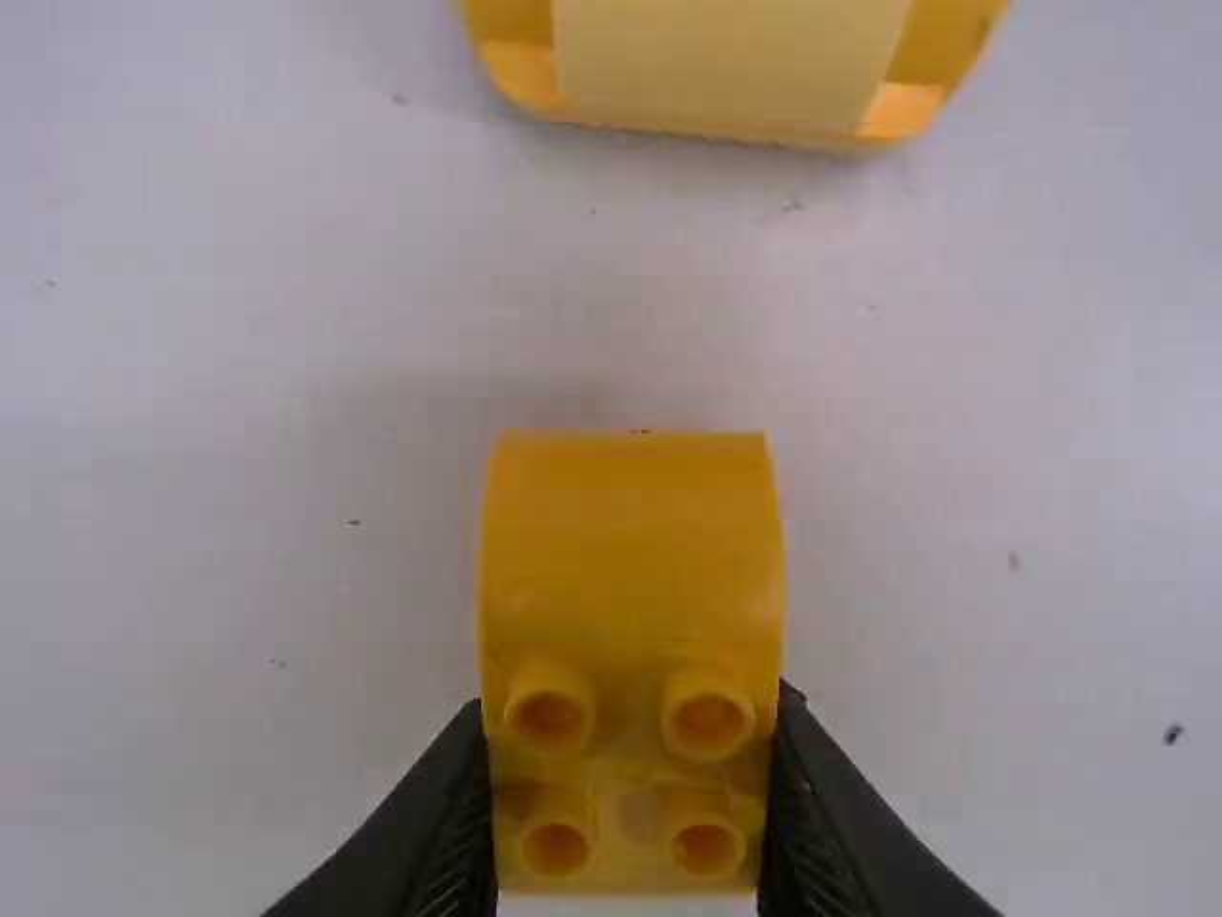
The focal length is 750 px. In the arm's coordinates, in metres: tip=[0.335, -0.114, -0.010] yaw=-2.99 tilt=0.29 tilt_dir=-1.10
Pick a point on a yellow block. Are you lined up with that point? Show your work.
Yellow block: at (634, 572)
Going straight down, the gripper lands at: (631, 736)
Gap right in the picture ≈ 0.001 m
Gap up in the picture ≈ 0.027 m
Picture right, in the arm's axes = (cos(yaw), sin(yaw)) = (cos(-2.99), sin(-2.99)) = (-0.989, -0.151)
Picture up, in the arm's axes = (-sin(yaw), cos(yaw)) = (0.151, -0.989)
Move = gap right × picture right + gap up × picture up = 0.001 × (-0.989, -0.151) + 0.027 × (0.151, -0.989) = (0.003, -0.027) m
Goal = tip + move = (0.335, -0.114) + (0.003, -0.027) = (0.338, -0.141) m
Distance to move = √(0.003² + (-0.027)²) = 0.027 m
Lined up (within 0.02 m)? 0.027 ≥ 0.02, so no
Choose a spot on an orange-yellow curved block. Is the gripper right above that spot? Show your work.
Orange-yellow curved block: at (825, 75)
Going straight down, the gripper lands at: (631, 736)
Gap right in the picture ≈ 0.020 m
Gap up in the picture ≈ 0.077 m
Picture right, in the arm's axes = (cos(yaw), sin(yaw)) = (cos(-2.99), sin(-2.99)) = (-0.989, -0.151)
Picture up, in the arm's axes = (-sin(yaw), cos(yaw)) = (0.151, -0.989)
Move = gap right × picture right + gap up × picture up = 0.020 × (-0.989, -0.151) + 0.077 × (0.151, -0.989) = (-0.008, -0.079) m
Goal = tip + move = (0.335, -0.114) + (-0.008, -0.079) = (0.327, -0.193) m
Distance to move = √((-0.008)² + (-0.079)²) = 0.079 m
Lined up (within 0.02 m)? 0.079 ≥ 0.02, so no
